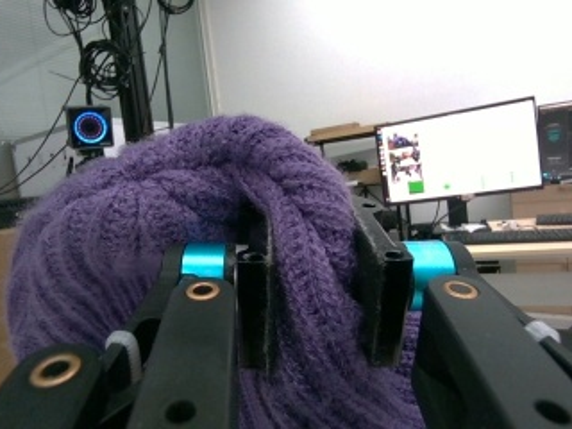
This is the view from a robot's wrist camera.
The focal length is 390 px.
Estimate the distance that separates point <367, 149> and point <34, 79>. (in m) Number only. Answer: 2.54
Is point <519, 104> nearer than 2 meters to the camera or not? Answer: yes
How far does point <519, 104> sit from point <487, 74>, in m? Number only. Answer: 1.44
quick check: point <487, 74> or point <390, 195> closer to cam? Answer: point <390, 195>
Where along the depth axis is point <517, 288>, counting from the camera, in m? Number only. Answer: 1.74
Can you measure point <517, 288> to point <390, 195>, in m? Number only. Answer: 0.68
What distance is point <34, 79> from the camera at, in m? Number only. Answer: 2.45
